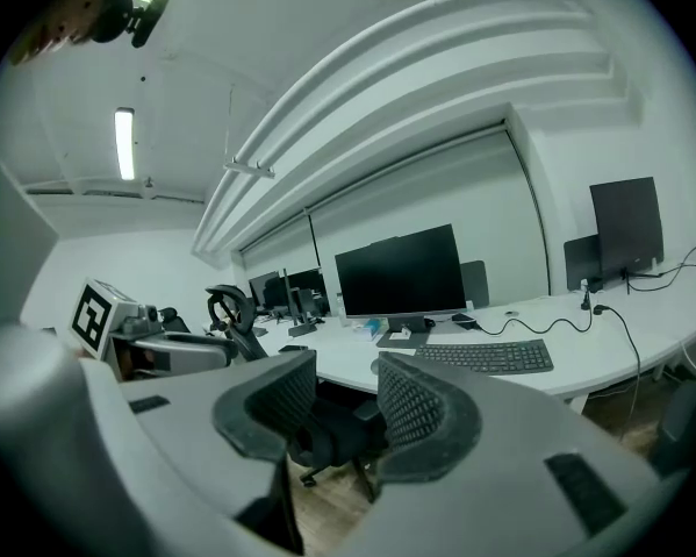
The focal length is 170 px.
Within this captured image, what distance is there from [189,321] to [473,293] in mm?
3883

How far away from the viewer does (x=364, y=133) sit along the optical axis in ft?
3.264

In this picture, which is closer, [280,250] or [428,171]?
[428,171]

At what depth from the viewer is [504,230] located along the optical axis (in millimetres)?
823

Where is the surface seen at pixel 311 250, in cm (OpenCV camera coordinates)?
(-36.7, -28.2, 174.1)

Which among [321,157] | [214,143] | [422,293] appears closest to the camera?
[422,293]

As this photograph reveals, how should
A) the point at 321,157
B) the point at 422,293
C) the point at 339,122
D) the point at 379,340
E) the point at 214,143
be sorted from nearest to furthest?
the point at 422,293, the point at 379,340, the point at 339,122, the point at 321,157, the point at 214,143

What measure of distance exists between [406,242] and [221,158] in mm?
3183

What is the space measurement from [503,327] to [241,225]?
272.2 cm

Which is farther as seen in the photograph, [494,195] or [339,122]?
[339,122]

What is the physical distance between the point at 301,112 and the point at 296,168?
0.458 meters

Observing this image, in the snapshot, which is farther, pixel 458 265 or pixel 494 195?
pixel 494 195

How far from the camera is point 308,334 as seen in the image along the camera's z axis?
3.573 ft

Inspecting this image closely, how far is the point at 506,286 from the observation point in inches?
34.43

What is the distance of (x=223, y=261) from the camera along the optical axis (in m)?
2.807

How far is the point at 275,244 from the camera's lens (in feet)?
6.901

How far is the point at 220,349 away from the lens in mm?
149

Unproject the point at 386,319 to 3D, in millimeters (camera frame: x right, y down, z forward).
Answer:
(226, 242, 1012)

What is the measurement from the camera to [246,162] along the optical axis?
3.365ft

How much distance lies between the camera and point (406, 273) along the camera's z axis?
2.198 ft

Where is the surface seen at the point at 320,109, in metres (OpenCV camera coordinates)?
(-0.161, -0.952, 0.743)

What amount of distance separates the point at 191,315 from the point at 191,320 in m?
0.083

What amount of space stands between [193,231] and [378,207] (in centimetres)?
358.0
